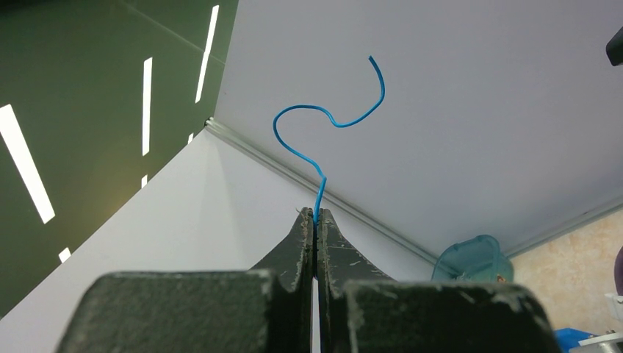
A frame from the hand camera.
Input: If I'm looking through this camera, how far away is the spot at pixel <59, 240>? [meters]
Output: The camera is 2.002m from the spot at pixel <59, 240>.
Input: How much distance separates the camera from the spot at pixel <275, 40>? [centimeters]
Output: About 75.3cm.
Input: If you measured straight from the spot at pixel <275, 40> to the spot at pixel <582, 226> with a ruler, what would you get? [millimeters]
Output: Roughly 827mm in a straight line.
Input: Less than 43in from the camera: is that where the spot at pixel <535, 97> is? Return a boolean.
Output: true
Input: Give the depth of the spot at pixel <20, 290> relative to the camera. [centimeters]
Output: The camera is 190.4cm from the spot at pixel <20, 290>.
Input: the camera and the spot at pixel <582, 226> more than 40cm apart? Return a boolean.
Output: true
